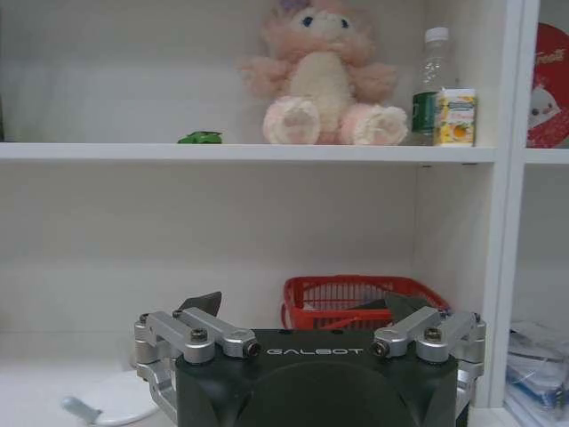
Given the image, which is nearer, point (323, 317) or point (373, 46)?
point (323, 317)

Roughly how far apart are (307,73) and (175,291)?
467 mm

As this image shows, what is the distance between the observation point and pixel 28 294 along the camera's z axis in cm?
68.1

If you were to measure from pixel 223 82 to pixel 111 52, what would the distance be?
209 millimetres

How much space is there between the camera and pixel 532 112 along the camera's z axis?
0.58 m

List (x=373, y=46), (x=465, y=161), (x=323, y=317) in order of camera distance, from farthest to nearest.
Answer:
(x=373, y=46) > (x=323, y=317) > (x=465, y=161)

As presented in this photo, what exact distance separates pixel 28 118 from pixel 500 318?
83.9cm

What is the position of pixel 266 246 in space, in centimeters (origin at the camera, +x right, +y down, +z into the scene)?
(-3.6, 5.5, 68.1)

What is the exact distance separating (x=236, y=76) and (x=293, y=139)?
0.866ft

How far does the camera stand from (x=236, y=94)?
0.65m

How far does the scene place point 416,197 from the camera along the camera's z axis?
0.68 meters

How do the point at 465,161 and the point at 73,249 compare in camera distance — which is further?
the point at 73,249

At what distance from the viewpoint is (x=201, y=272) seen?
26.92 inches

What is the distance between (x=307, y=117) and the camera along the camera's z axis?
44.4 centimetres

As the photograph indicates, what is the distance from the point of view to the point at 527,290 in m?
0.71

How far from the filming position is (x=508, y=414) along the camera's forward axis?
45.9 centimetres

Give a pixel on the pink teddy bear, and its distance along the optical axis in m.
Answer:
[322, 78], 0.526 m

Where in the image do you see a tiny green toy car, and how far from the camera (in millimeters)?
(199, 136), 481 millimeters

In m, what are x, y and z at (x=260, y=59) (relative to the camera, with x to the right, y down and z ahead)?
(-0.037, -0.248, 0.545)
